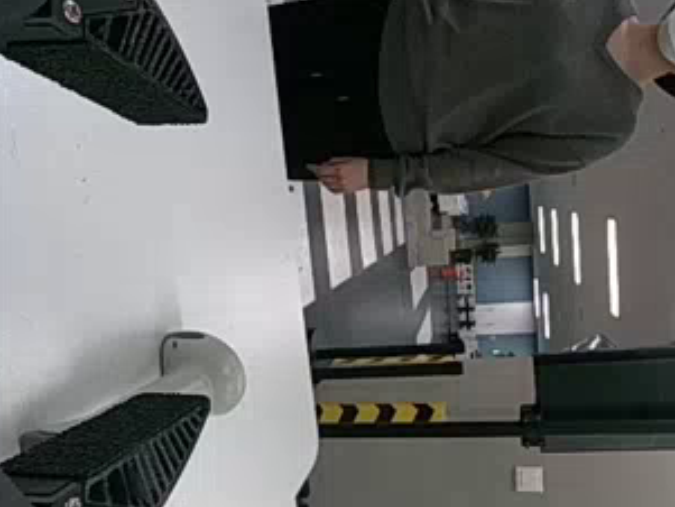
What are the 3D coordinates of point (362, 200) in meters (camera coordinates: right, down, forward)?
(0.225, -0.463, 4.285)

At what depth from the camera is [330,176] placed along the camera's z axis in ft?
3.455

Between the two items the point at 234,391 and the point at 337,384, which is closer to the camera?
the point at 234,391

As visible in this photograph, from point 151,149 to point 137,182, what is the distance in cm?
3.8

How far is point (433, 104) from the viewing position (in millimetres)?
964

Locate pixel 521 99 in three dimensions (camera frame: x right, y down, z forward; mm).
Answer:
(368, -308, 942)

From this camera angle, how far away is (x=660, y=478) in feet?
6.693

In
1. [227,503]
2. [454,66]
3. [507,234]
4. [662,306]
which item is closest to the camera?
[227,503]

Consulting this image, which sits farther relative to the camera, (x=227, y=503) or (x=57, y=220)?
(x=227, y=503)

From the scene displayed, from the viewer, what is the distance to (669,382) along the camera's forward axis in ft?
4.607

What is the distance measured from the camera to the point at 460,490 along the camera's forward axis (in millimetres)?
2285

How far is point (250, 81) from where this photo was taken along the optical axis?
2.076 feet

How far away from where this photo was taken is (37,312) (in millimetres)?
319

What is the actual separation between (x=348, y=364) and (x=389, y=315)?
6.515 feet

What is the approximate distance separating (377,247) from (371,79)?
3770mm

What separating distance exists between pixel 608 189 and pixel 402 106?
19.346 feet

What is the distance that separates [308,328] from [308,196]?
79.8 centimetres

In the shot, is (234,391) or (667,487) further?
(667,487)

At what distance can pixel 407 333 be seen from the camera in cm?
602.5

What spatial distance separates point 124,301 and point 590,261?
24.862 ft

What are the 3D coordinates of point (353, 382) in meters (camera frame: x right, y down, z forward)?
(0.089, 0.694, 2.624)

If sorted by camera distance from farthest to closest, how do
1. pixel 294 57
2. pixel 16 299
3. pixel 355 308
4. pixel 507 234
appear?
pixel 507 234 → pixel 355 308 → pixel 294 57 → pixel 16 299

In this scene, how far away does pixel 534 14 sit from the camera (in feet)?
2.990
